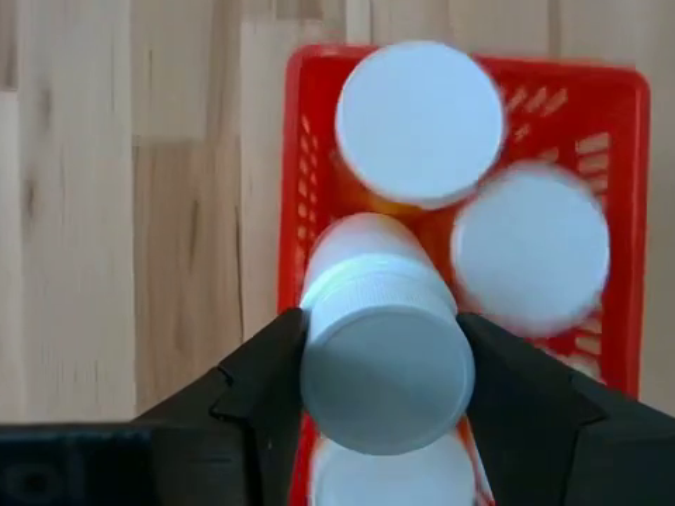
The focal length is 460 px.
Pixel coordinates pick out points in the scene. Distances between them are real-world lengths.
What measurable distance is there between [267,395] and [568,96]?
5.48 inches

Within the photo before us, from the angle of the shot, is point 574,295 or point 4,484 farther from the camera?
point 574,295

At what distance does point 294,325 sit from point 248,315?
9.9 centimetres

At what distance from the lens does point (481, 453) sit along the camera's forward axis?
3.50 inches

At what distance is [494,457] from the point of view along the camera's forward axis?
0.083 meters

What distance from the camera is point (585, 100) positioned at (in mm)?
150

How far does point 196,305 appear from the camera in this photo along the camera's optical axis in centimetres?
18.8

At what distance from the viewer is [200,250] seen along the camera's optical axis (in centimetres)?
18.8

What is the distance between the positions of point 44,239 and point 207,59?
0.098 meters

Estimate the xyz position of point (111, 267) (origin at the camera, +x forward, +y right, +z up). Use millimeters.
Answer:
(186, -91, -6)

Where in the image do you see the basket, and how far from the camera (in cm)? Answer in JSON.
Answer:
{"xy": [618, 211], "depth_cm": 14.6}

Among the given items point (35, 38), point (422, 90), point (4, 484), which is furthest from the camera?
point (35, 38)

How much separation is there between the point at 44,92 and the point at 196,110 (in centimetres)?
6.0

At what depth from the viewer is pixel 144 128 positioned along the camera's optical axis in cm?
18.6

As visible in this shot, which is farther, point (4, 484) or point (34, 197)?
point (34, 197)

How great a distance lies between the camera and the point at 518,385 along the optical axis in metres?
0.074

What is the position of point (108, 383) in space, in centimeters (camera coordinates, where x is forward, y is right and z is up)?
(18.6, -9.3, -5.3)

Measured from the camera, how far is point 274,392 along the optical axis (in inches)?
2.93

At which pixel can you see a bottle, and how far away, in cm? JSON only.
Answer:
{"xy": [384, 357], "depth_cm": 8.7}
